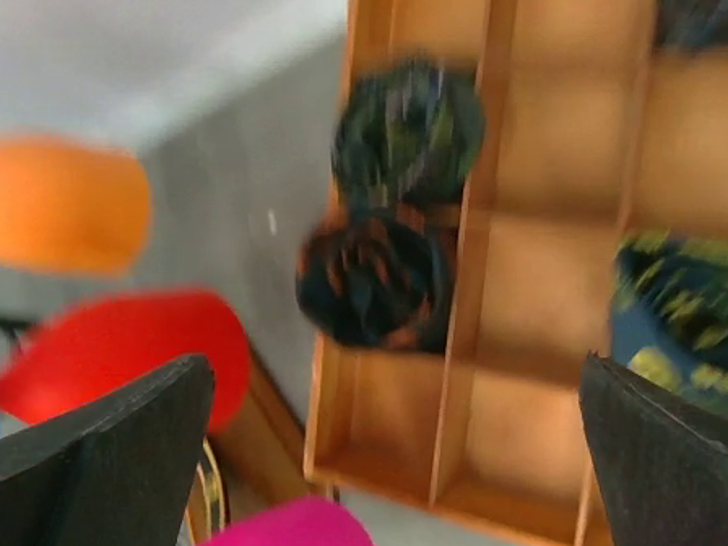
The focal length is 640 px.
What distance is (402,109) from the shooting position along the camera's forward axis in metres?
0.34

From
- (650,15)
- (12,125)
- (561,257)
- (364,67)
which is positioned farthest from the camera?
(12,125)

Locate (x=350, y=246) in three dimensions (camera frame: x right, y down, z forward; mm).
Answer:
(-7, -15, 363)

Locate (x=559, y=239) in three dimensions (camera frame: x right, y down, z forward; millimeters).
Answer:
(114, -19, 365)

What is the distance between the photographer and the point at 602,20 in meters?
0.35

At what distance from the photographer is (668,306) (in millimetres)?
292

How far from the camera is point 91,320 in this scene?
12.06 inches

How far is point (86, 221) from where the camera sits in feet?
1.20

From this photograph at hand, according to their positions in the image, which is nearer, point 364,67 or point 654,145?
point 654,145

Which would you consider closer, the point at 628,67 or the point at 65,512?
the point at 65,512

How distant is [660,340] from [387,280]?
5.92 inches

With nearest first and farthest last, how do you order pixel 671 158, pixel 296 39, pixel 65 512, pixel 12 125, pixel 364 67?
pixel 65 512
pixel 671 158
pixel 364 67
pixel 296 39
pixel 12 125

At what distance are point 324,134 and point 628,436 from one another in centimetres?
36.7

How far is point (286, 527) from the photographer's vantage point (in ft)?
0.92

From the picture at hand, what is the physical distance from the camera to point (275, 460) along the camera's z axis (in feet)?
1.49

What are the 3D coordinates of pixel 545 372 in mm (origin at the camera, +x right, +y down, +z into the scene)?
(107, 59, 369)

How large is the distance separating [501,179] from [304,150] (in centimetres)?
14.9

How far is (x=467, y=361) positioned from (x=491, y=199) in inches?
3.84

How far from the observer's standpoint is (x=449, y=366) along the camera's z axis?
35.4 cm

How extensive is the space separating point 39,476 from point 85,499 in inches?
0.50

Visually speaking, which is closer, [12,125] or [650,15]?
[650,15]

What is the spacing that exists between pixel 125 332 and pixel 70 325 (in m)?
0.02

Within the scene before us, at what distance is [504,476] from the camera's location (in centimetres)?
38.3
